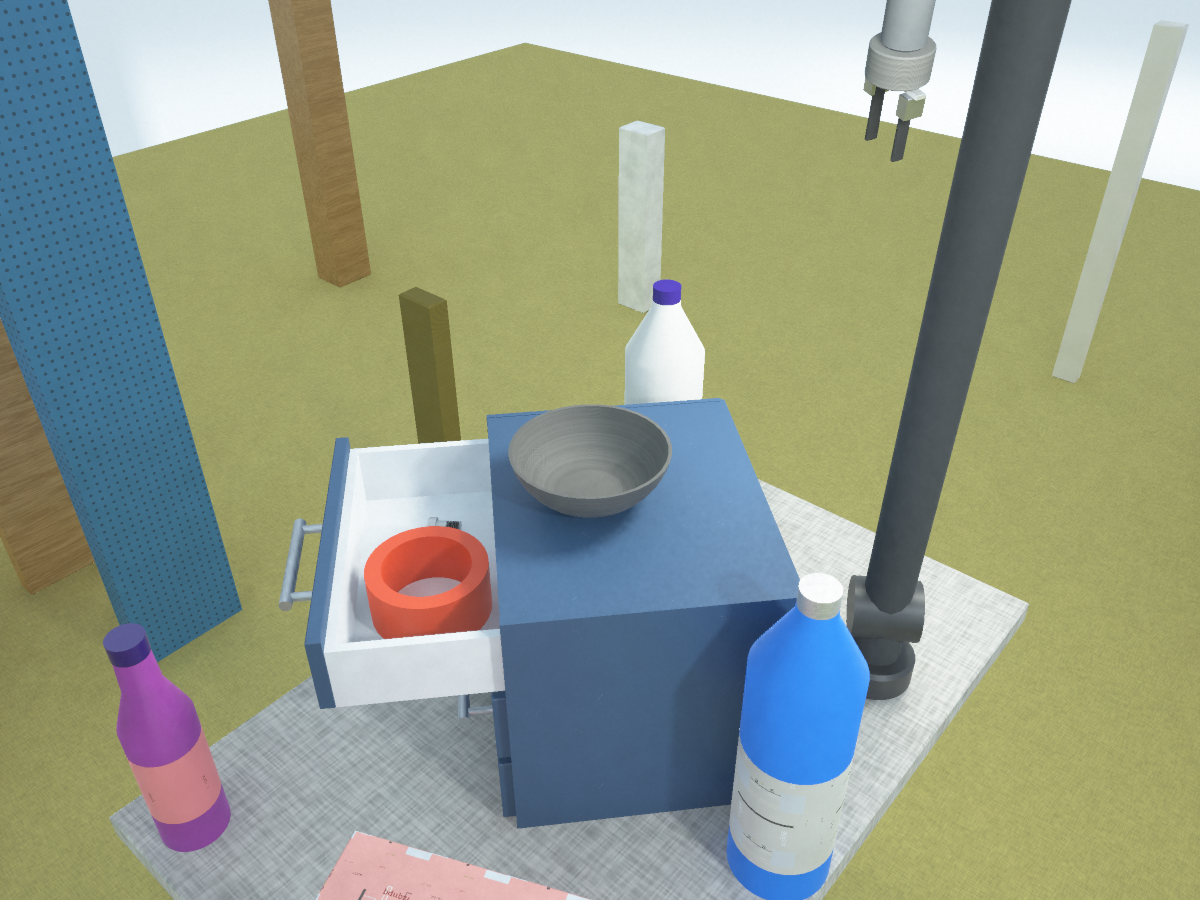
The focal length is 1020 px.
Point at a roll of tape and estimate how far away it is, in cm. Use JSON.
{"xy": [425, 562], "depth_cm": 90.2}
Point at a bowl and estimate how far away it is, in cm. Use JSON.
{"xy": [590, 458], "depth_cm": 91.4}
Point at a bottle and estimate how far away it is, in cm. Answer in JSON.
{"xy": [165, 746], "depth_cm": 80.7}
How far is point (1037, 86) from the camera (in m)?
0.64
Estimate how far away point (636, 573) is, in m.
0.80
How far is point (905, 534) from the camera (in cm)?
89.6
